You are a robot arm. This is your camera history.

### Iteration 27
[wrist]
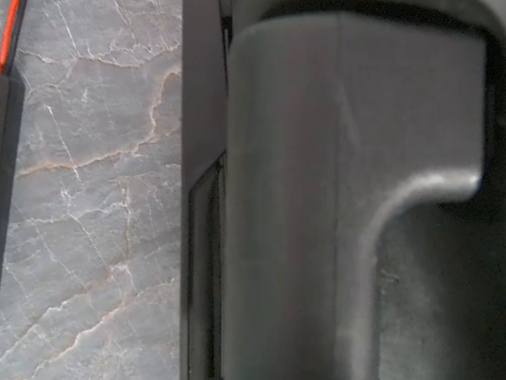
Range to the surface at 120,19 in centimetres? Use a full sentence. From the viewpoint of this photo, the surface at 120,19 is 25 cm away.
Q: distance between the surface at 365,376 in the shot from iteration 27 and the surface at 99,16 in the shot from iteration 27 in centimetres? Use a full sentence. As the crow flies, the surface at 365,376 in the shot from iteration 27 to the surface at 99,16 in the shot from iteration 27 is 24 cm.

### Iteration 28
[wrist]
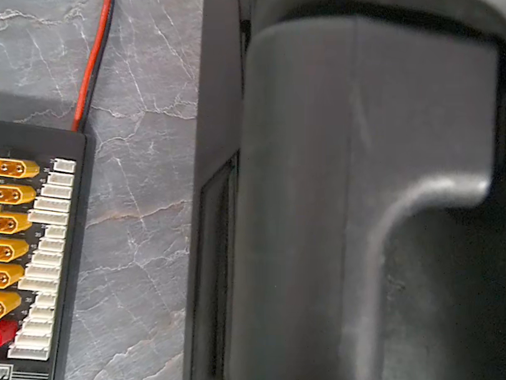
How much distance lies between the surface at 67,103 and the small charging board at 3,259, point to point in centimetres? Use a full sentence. The real-world distance between the surface at 67,103 and the small charging board at 3,259 is approximately 9 cm.

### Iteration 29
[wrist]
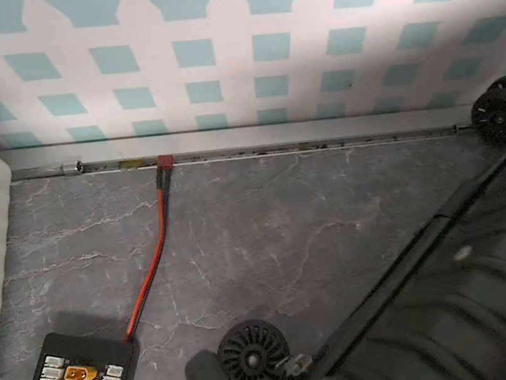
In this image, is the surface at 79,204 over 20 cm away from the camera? Yes
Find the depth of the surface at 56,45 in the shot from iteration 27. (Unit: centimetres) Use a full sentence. From the look of it, the surface at 56,45 in the shot from iteration 27 is 25 cm from the camera.
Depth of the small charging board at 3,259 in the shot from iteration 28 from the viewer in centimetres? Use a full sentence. The small charging board at 3,259 in the shot from iteration 28 is at a depth of 23 cm.
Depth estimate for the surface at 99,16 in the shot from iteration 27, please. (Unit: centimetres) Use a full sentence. From the look of it, the surface at 99,16 in the shot from iteration 27 is 25 cm from the camera.
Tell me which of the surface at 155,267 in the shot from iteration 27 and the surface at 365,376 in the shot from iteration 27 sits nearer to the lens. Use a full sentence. Of the surface at 155,267 in the shot from iteration 27 and the surface at 365,376 in the shot from iteration 27, the one in front from the camera's view is the surface at 365,376 in the shot from iteration 27.
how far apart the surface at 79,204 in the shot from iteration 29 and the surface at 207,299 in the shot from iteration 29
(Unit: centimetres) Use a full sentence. The distance separating the surface at 79,204 in the shot from iteration 29 and the surface at 207,299 in the shot from iteration 29 is roughly 13 cm.
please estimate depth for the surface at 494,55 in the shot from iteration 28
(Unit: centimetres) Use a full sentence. The surface at 494,55 in the shot from iteration 28 sits 6 cm from the camera.
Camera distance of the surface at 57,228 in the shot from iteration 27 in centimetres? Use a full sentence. Measured from the camera, the surface at 57,228 in the shot from iteration 27 is 25 cm away.
